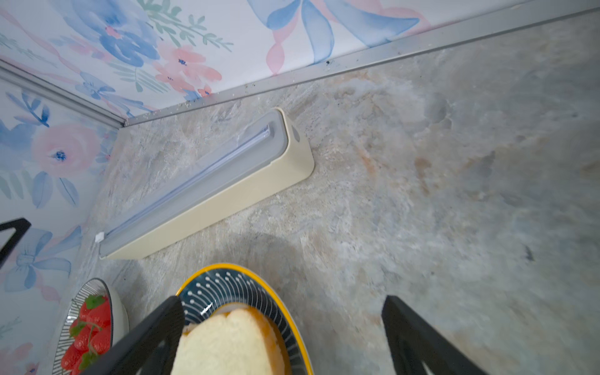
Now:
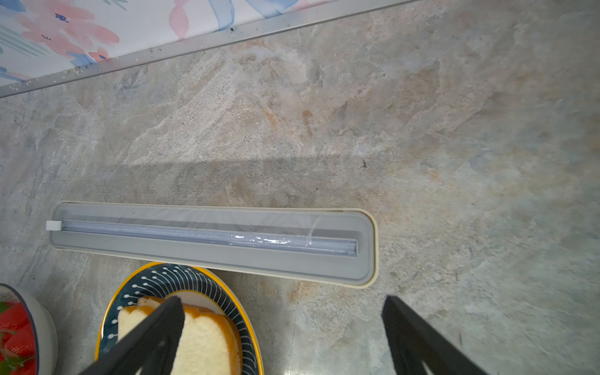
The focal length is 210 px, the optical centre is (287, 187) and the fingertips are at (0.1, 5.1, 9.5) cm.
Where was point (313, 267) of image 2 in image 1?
out of view
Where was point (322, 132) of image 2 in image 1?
[447, 192]
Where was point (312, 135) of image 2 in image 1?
[428, 193]
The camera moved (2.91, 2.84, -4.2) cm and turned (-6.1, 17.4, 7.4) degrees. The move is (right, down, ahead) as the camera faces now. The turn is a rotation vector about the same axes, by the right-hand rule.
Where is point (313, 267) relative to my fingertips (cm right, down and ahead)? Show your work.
Same point in image 1: out of view, so can't triangulate
Depth ≈ 16.3 cm
Right of the camera ≈ 2.0 cm
Down from the camera ≈ 5.8 cm
Offset = (right, down, depth) - fingertips = (2.0, 5.8, 16.3) - (0.1, 5.1, 9.5) = (1.9, 0.7, 6.8) cm
Between the fingers? no
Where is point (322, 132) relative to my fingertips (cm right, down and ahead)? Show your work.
Same point in image 1: (447, 192)
Lens distortion: small
With the camera's turn undone = (447, 192) rotated by (6.1, -17.4, -7.4) degrees = (362, 157)
Parallax in x = 362 - 322 = 40 px
Pixels from centre = 362 - 287 = 75 px
Depth = (focal length · move right - pixels from centre · move ahead) / parallax = (210 · 2.91 - 75 · (-4.2)) / 40 = (611.1 - (-315)) / 40 = 926.1 / 40 = 23.2 cm
Right of the camera ≈ 3.9 cm
Down from the camera ≈ -5.6 cm
Offset = (right, down, depth) - fingertips = (3.9, -5.6, 23.2) - (0.1, 5.1, 9.5) = (3.8, -10.7, 13.7) cm
Between the fingers? no
